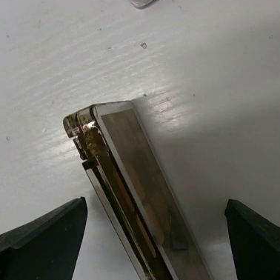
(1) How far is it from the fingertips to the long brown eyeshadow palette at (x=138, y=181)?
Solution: 0.041 m
